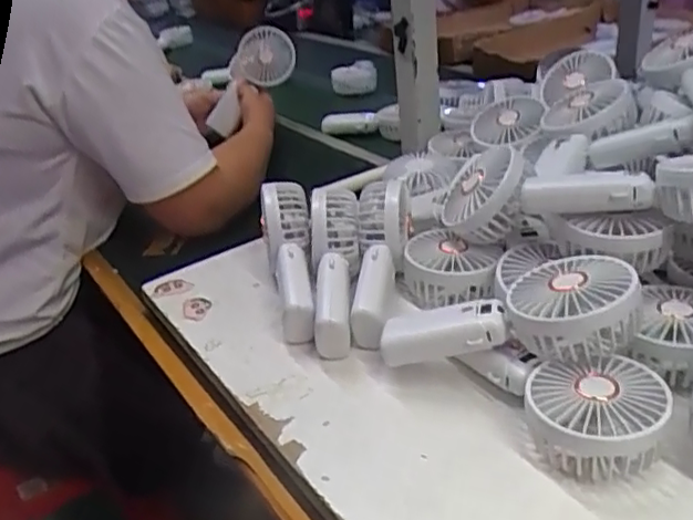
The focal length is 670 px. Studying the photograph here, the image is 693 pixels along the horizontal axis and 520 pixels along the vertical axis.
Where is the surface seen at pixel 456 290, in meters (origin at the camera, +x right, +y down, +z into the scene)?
(0.095, 0.026, 0.582)

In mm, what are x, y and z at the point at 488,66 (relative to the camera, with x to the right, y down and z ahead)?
(298, -404, 1407)

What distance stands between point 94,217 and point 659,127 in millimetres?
630

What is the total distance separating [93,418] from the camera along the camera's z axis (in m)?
0.829

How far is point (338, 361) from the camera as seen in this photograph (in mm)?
544

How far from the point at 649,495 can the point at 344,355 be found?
0.237 m

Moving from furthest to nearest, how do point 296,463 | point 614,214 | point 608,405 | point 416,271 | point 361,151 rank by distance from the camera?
point 361,151
point 416,271
point 614,214
point 296,463
point 608,405

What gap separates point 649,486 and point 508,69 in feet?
3.149

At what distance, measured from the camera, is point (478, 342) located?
0.473 m

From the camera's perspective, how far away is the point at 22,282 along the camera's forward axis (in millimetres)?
774

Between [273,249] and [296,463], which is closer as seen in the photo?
[296,463]

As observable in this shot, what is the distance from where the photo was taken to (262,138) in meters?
1.004

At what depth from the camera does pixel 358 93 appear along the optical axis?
4.487ft

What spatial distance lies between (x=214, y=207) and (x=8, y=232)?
0.754ft

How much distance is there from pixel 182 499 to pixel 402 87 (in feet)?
1.922

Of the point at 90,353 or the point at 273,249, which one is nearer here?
the point at 273,249

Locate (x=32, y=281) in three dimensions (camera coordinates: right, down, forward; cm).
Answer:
(-36.3, 2.5, 77.7)

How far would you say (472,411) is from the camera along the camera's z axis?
1.594 ft

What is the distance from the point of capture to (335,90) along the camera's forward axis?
140.0cm

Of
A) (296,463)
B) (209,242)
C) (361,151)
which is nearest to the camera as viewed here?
(296,463)

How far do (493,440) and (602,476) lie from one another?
0.072 meters

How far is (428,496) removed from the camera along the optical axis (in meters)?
0.419

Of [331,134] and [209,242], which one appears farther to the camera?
[331,134]
